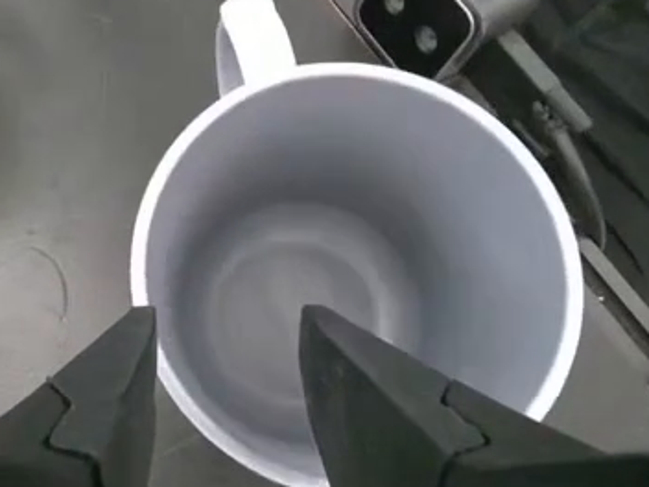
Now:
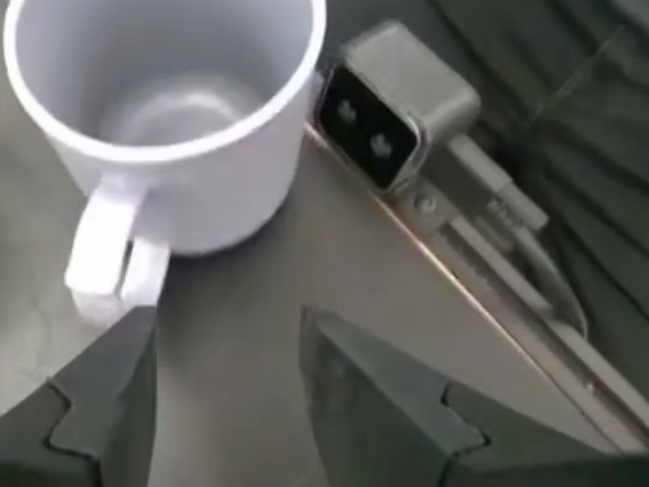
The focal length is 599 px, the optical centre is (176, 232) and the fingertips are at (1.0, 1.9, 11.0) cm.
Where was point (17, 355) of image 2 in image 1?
[28, 238]
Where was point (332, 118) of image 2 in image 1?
[375, 11]
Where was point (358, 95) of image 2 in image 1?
out of view
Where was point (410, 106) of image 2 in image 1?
out of view
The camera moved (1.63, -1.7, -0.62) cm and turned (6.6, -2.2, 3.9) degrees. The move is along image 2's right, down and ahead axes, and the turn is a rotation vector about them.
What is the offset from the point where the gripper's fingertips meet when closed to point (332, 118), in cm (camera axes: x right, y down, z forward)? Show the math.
Same point in image 1: (375, 11)
Lens distortion: small
Corrected for the turn = (375, 11) rotated by (-6.6, 2.2, -3.9) degrees = (380, 71)
Shift in x = 380 − 332 = 48 px
Pixels from centre = 380 − 176 = 204 px
Depth = (focal length × move right − pixels from centre × move ahead) ÷ shift = (599 × 1.63 − 204 × (-0.62)) ÷ 48 = (976.37 − (-126.48)) ÷ 48 = 1102.85 ÷ 48 = 23.0 cm
Right of the camera = (x − centre x) × depth ÷ focal length = (332 − 176) × 23.0 ÷ 599 = 6.0 cm
Down from the camera = (y − centre y) × depth ÷ focal length = (118 − 232) × 23.0 ÷ 599 = -4.4 cm
From the fingertips = (right, down, depth) − fingertips = (6.0, -4.4, 23.0) − (1.0, 1.9, 11.0) = (5.0, -6.3, 12.0) cm
Between the fingers? no
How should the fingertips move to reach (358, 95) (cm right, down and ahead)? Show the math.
Same point in image 1: out of view, so can't triangulate
Depth by eye ≈ 20.3 cm
Right of the camera = (x − centre x) × depth ÷ focal length = (358 − 176) × 20.3 ÷ 599 = 6.2 cm
Down from the camera = (y − centre y) × depth ÷ focal length = (95 − 232) × 20.3 ÷ 599 = -4.6 cm
From the fingertips = (right, down, depth) − fingertips = (6.2, -4.6, 20.3) − (1.0, 1.9, 11.0) = (5.2, -6.5, 9.3) cm
Between the fingers? no
